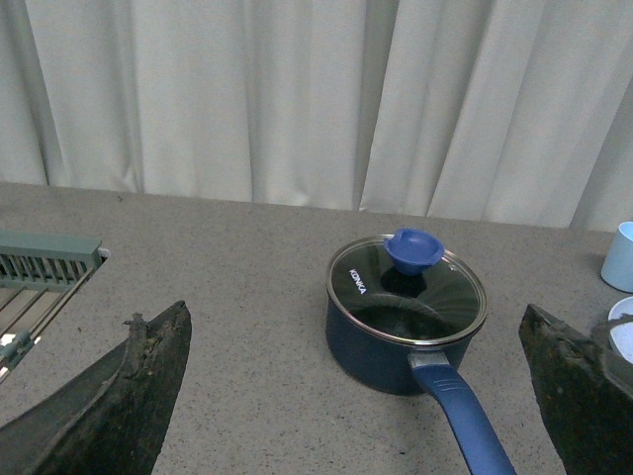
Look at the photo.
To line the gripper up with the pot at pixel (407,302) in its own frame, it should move 8.1 cm right and 17.8 cm down.
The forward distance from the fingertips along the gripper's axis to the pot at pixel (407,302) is 23.0 cm.
